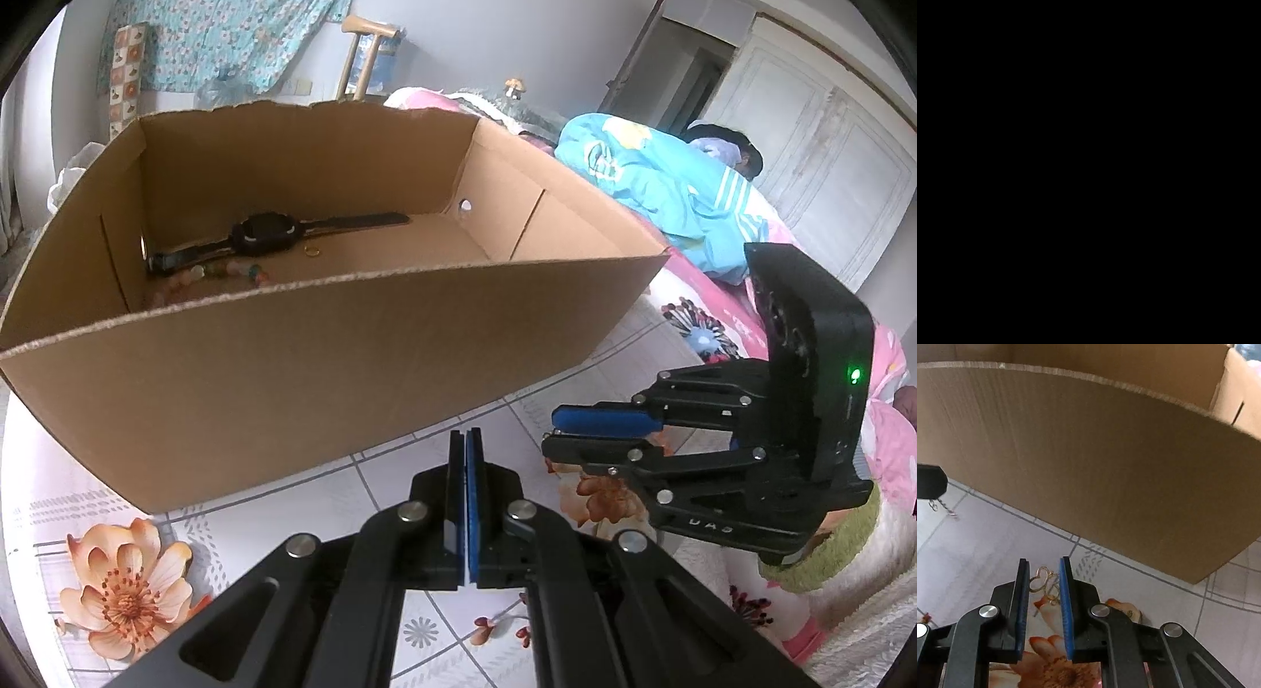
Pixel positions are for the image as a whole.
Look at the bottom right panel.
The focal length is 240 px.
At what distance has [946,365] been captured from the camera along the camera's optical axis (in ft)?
0.248

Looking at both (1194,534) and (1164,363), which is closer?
(1194,534)

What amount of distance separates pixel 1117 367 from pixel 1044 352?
0.332 ft

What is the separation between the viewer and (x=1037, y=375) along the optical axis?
0.227 ft

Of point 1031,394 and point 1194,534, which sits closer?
point 1031,394

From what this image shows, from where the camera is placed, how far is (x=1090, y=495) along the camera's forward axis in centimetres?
11.6

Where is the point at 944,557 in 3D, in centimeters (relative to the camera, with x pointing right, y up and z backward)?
(-10.0, -3.0, -14.1)

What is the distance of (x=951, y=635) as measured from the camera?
6.2 centimetres

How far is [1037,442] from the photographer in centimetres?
9.9

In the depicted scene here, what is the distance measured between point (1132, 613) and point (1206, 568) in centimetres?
5.2

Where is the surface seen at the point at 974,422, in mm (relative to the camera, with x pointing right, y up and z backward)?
(-58, 49, -104)

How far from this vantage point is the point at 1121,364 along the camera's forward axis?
242mm

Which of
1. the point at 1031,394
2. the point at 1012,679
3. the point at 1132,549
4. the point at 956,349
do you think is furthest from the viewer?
the point at 956,349

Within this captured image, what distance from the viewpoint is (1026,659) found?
0.370ft

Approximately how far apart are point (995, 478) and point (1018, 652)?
0.112 meters

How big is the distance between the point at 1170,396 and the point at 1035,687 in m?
0.311

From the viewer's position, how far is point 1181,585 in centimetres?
14.6
